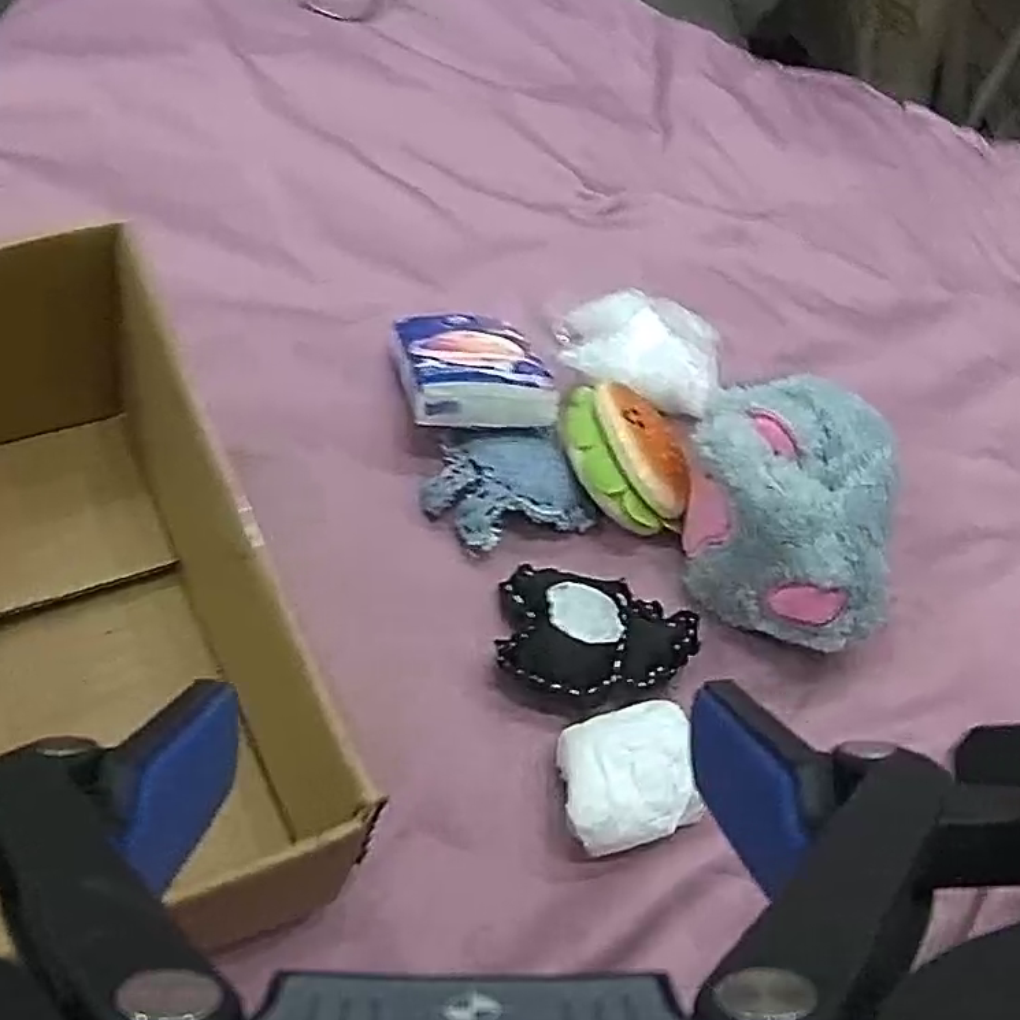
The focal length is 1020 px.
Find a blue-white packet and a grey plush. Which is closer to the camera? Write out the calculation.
Blue-white packet: at (474, 371), depth: about 36.1 cm
Grey plush: at (787, 520), depth: about 31.7 cm
Depths: 31.7 < 36.1
Closer to the camera: grey plush
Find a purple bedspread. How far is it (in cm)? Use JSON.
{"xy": [755, 200], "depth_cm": 54.6}
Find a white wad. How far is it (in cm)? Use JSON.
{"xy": [626, 776], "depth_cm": 28.9}
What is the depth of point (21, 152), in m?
0.436
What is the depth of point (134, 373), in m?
0.318
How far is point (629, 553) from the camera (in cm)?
37.1
